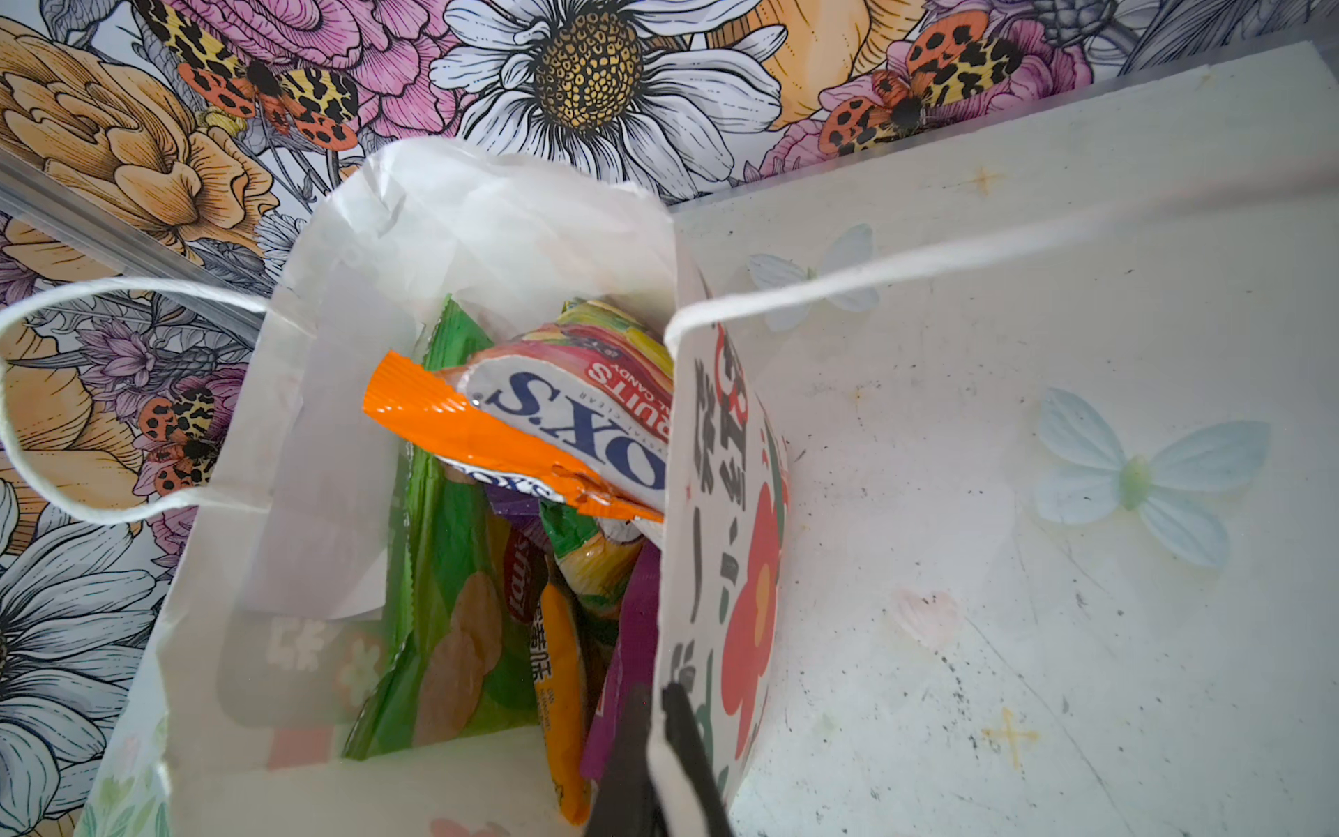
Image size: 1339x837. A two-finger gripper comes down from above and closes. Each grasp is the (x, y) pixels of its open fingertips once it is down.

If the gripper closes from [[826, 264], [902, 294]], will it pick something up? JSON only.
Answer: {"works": false, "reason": "slips"}

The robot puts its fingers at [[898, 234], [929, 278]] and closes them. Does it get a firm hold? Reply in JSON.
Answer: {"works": false, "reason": "off_balance"}

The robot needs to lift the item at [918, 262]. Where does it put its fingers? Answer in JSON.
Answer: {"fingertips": [[833, 262], [854, 304]]}

